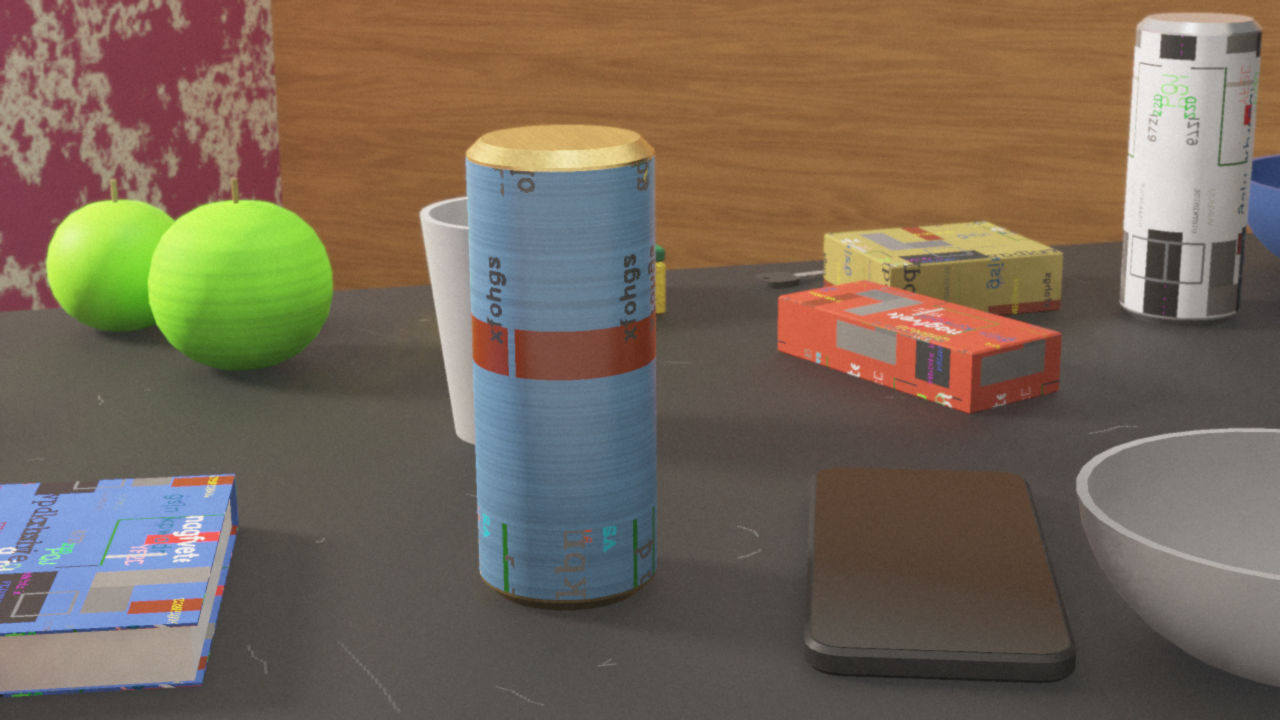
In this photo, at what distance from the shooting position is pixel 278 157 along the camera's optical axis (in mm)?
4792

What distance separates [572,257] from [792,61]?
12.215 feet

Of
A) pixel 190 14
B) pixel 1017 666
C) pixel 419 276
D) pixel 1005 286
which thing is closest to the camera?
pixel 1017 666

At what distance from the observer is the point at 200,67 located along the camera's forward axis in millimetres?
4468

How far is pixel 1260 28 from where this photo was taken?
825 mm

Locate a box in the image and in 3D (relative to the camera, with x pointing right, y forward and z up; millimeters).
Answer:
(920, 345), at (109, 743, 6)

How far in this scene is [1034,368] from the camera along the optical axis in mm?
744

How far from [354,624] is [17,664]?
0.304 ft

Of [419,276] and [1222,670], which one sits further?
[419,276]

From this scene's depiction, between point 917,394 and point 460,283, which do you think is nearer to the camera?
point 460,283

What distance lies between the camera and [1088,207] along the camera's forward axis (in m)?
3.98

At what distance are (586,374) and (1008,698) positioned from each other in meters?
0.14

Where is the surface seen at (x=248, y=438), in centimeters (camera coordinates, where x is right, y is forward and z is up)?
(-14.5, 70.7, -2.9)

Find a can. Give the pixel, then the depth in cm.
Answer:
(1189, 167), 82.8 cm

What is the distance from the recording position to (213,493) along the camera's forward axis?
596 millimetres

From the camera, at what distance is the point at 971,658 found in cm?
50.2

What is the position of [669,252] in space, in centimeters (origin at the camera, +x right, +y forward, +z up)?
(6.8, 441.4, 24.9)

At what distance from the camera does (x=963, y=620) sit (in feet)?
1.71

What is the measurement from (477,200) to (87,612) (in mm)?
152
